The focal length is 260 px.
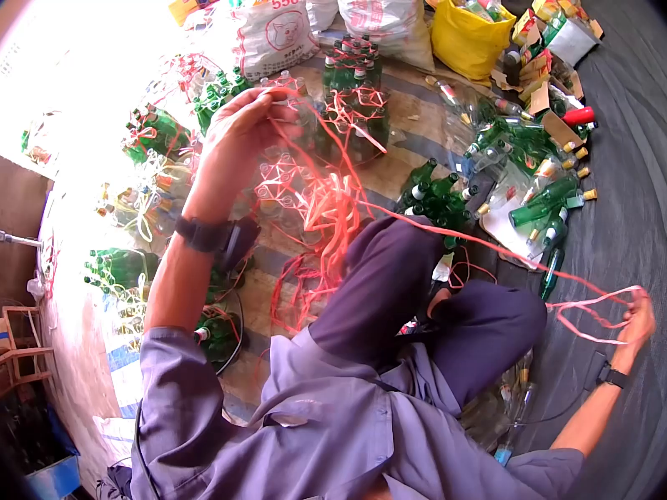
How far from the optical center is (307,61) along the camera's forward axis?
0.981 meters

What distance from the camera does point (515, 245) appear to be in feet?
2.642

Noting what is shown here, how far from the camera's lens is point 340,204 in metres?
0.379

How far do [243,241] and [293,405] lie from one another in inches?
8.34

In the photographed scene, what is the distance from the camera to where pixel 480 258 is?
2.639ft

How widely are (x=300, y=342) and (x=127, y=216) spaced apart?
0.857 m

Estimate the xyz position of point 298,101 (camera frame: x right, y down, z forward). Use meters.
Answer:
(-0.113, -0.465, 0.704)

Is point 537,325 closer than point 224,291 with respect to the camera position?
Yes

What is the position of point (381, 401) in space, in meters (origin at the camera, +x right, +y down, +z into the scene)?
(0.068, 0.221, 0.324)

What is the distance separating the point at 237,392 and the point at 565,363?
1.190 meters

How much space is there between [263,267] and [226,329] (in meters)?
0.254

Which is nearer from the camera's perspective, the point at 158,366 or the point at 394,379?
the point at 158,366

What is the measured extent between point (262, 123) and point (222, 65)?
96.1 centimetres

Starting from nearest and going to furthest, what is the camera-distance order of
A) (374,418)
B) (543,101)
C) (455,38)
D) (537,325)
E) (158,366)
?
(158,366), (374,418), (537,325), (543,101), (455,38)

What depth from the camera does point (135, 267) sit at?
726 mm

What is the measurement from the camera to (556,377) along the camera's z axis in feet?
1.794

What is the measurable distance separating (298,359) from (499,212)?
86.0 centimetres

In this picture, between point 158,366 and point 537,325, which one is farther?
point 537,325

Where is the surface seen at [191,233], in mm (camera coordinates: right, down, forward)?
(-162, -19, 261)

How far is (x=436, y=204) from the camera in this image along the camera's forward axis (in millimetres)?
706

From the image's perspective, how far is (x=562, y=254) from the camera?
0.738 m

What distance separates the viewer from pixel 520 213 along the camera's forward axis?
30.23 inches

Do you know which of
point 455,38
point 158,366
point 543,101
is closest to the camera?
point 158,366
